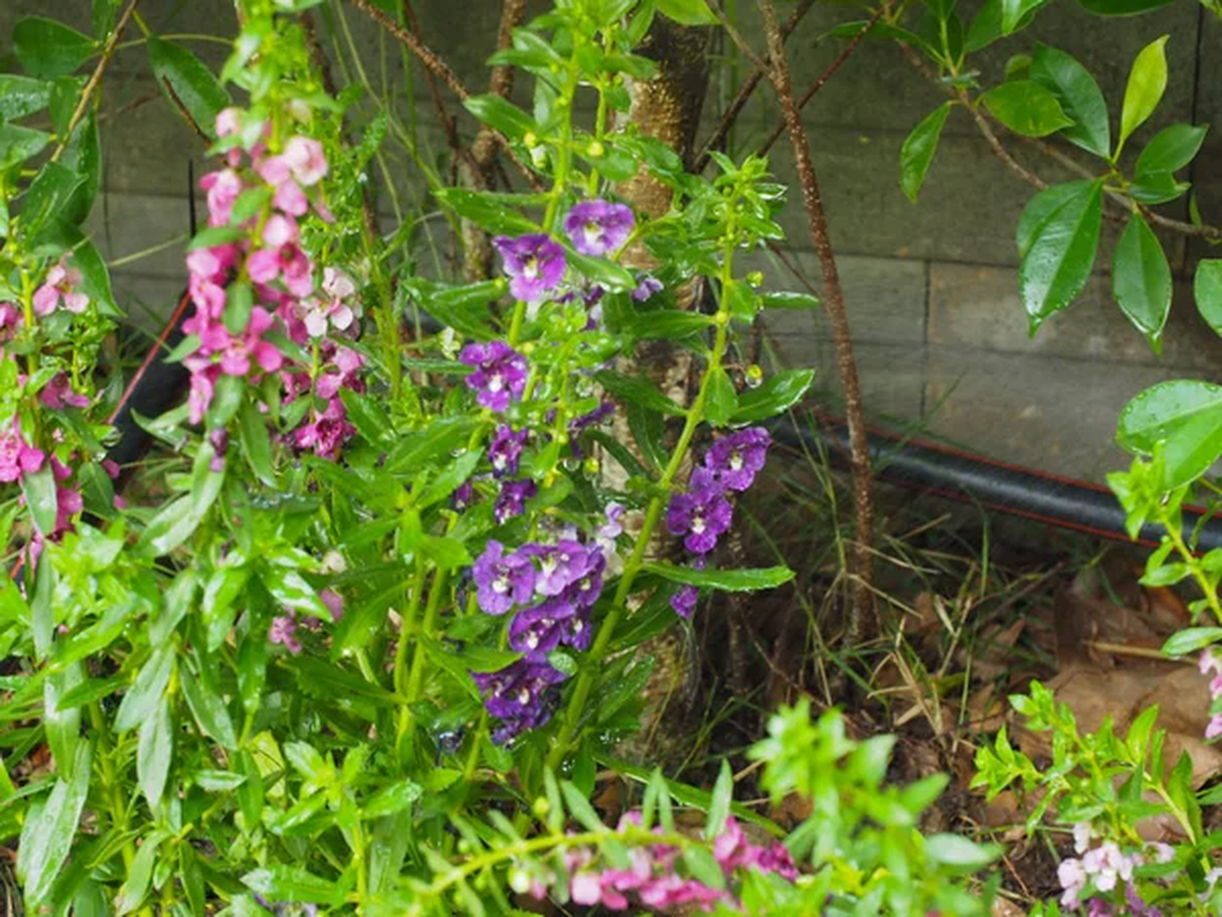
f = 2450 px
**Question:** camera to point (821, 121) distance pls
A rough figure will do.
**Answer:** 1529 millimetres

**Question:** With point (190, 663) as zero, what's the depth of point (884, 347)? A rough figure will do.
**Answer:** 665 millimetres

**Question:** Along the optical axis, what's the offset from the green leaf at (56, 828) to the serrated leaf at (1058, 247)? A rough figure will do.
**Answer:** 173 millimetres

